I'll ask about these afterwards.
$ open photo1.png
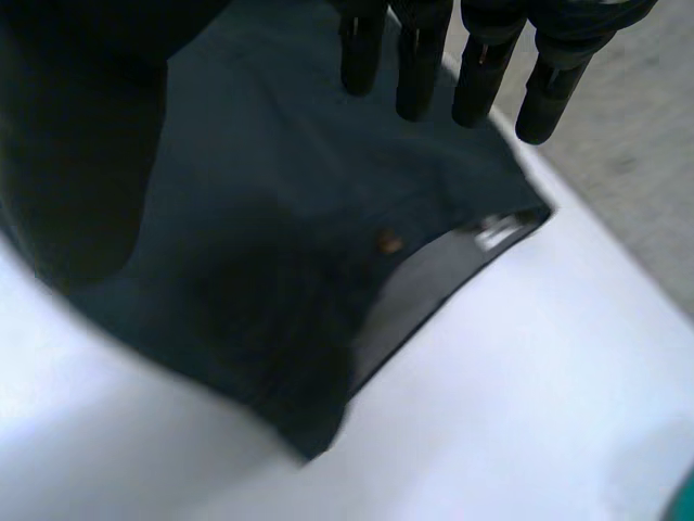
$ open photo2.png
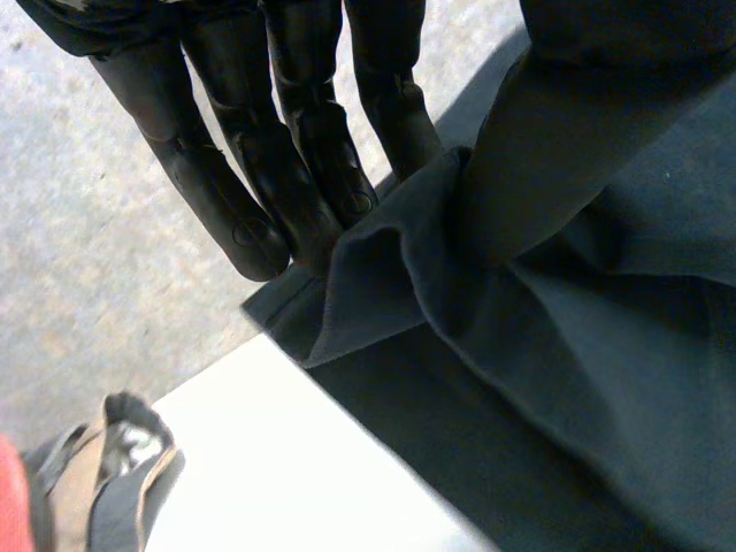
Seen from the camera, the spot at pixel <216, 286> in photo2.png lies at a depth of 67.5 cm.
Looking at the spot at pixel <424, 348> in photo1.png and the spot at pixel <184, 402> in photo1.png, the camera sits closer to the spot at pixel <184, 402> in photo1.png.
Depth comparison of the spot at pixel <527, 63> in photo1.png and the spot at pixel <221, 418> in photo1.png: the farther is the spot at pixel <527, 63> in photo1.png.
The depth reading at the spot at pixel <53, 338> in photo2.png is 58.2 cm.
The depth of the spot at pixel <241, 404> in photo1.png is 24.1 cm.
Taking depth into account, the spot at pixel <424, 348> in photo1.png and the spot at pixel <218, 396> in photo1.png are 15.2 cm apart.
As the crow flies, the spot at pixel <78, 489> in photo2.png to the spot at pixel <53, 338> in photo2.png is 25.8 cm.
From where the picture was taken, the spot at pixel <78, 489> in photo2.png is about 40.3 cm away.
